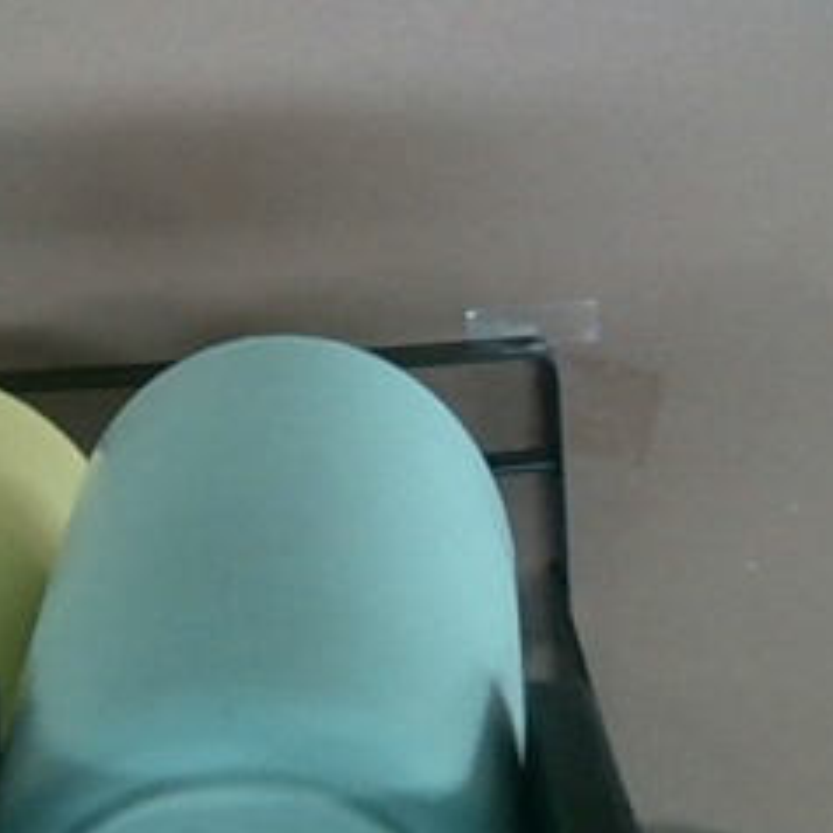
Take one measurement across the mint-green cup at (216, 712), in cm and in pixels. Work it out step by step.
Real size ≈ 5.5 cm
Edge pixels: (19, 712), (526, 712)
Apparent size = 526 - 19 = 507 px
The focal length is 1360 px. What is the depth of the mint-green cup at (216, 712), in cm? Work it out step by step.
Depth = focal length * real size / apparent size = 1360 * 5.5 / 507 = 14.8 cm
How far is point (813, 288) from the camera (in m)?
0.312
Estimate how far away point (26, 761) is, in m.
0.135
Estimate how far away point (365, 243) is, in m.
0.310
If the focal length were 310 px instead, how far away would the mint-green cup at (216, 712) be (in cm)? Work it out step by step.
Depth = focal length * real size / apparent size = 310 * 5.5 / 507 = 3.4 cm
